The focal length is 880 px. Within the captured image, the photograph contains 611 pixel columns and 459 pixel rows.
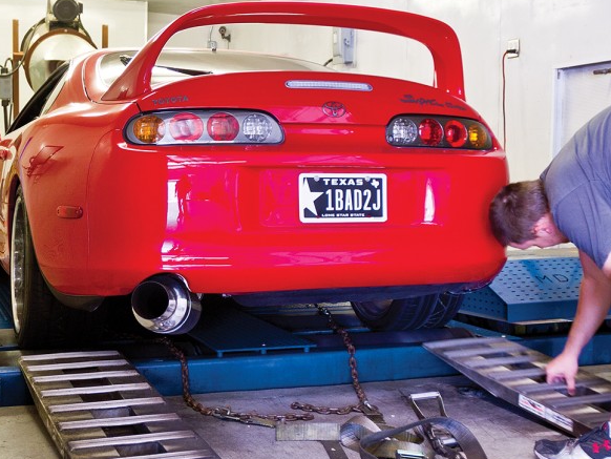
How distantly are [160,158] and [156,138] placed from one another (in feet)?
0.23

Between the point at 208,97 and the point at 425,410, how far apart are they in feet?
4.75

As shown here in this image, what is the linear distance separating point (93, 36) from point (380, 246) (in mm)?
11514

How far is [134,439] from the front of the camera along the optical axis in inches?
101

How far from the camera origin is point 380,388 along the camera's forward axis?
12.1 feet

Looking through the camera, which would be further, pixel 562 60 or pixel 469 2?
pixel 469 2

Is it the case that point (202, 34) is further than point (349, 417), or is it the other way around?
point (202, 34)

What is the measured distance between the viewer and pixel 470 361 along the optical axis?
11.7 ft

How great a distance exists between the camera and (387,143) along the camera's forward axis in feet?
9.63

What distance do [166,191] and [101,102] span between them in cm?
49

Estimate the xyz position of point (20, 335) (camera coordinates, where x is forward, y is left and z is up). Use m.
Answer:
(3.54, 1.15, -0.43)

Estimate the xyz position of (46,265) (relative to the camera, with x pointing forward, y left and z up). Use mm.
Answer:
(3100, 917, -126)

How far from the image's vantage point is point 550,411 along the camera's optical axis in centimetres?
308

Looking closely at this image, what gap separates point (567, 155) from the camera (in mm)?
2811

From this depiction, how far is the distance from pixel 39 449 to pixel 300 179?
3.90ft

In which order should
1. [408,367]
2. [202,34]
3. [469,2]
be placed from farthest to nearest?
[202,34], [469,2], [408,367]

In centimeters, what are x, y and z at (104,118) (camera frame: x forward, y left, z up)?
(283, 65, 36)

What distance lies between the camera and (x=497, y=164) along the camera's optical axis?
3154 mm

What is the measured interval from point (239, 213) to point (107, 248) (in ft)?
1.45

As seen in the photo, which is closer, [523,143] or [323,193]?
[323,193]

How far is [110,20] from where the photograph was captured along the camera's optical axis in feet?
45.0

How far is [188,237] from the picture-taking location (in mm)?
2706

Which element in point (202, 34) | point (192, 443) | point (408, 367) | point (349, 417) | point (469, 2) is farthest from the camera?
point (202, 34)
